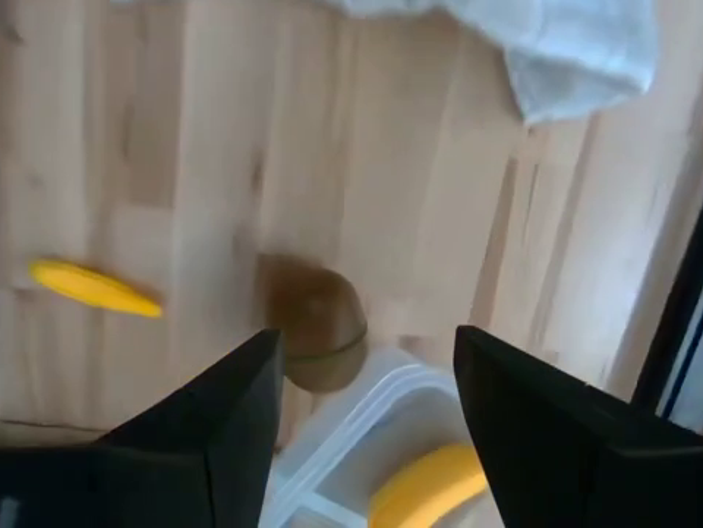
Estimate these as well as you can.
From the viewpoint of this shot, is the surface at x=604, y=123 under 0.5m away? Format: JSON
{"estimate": true}

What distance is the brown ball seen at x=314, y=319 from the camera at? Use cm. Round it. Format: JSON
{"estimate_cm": 23}

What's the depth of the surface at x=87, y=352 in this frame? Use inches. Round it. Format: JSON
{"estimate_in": 10}

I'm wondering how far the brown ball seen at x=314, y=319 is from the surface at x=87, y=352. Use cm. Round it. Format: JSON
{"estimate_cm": 13}

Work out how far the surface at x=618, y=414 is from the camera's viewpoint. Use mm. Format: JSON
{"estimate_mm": 67}

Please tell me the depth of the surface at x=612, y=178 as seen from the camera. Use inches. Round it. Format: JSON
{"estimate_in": 12}

